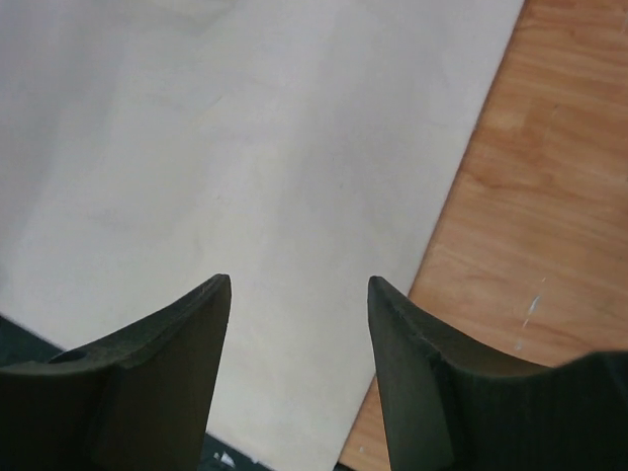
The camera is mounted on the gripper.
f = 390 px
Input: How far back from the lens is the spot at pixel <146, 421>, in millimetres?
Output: around 76 millimetres
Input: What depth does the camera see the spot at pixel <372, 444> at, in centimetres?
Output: around 31.2 centimetres
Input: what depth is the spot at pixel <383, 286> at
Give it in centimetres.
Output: around 13.2 centimetres
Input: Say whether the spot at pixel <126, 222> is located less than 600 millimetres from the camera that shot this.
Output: yes
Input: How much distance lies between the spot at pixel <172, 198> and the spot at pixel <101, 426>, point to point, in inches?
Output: around 12.1 inches
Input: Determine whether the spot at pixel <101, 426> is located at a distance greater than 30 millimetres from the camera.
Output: yes
